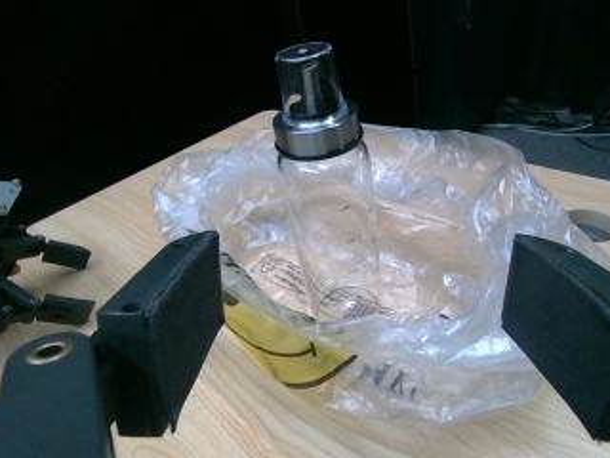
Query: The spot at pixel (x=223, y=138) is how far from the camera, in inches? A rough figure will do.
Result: 27 inches from the camera.
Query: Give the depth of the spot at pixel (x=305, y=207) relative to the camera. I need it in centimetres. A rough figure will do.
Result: It's 25 centimetres away.
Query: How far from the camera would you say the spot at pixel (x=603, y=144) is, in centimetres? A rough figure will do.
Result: Roughly 160 centimetres from the viewpoint.
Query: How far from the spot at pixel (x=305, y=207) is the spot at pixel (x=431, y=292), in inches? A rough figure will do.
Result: Roughly 6 inches.
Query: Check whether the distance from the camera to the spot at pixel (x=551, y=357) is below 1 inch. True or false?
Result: false
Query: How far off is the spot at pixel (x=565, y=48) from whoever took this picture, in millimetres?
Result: Maybe 1691 millimetres.
